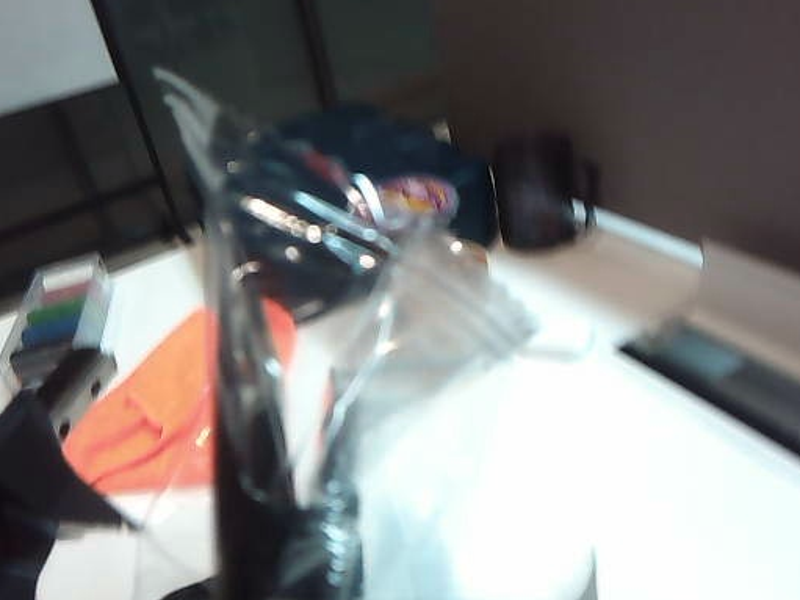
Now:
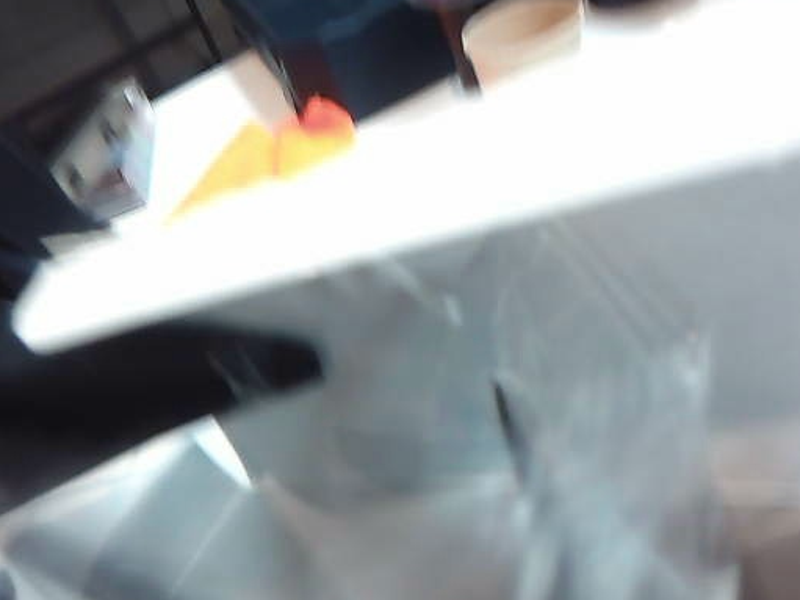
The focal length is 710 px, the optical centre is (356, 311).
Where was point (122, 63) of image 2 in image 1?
[83, 210]
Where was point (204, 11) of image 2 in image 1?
[166, 170]
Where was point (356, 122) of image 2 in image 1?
[297, 325]
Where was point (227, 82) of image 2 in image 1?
[183, 264]
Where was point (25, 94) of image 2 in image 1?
out of view
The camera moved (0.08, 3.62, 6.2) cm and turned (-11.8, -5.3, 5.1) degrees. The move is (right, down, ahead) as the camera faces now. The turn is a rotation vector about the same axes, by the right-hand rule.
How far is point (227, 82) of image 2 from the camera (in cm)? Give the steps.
Same point in image 1: (183, 264)
Lens distortion: small
Without the rotation = (183, 264) rotated by (11.8, 5.3, -5.1) degrees = (237, 129)
Disparity in y = 129 - 82 = 47 px
Pixels from centre = 129 - 311 = -182 px
Depth = (focal length × move down - pixels from centre × move ahead) / disparity = (710 × 3.62 - (-182) × 6.2) / 47 = (2570.2 - (-1128.4)) / 47 = 3698.6 / 47 = 78.7 cm
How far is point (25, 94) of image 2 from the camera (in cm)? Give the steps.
Same point in image 1: out of view, so can't triangulate
Depth ≈ 238.3 cm
